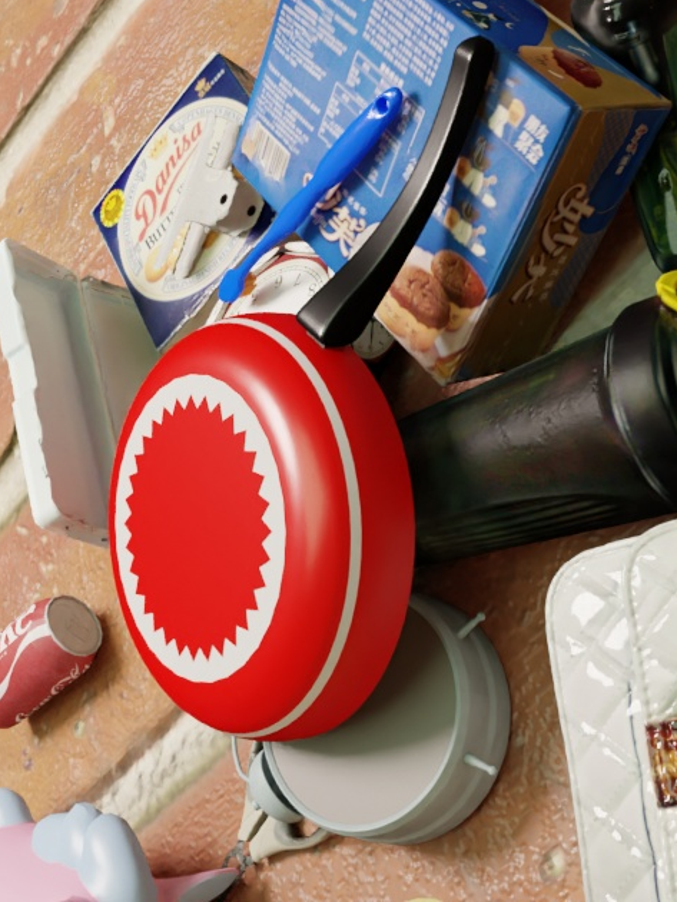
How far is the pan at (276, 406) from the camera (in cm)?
61.4
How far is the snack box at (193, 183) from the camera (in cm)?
83.4
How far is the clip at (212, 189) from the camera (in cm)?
77.3
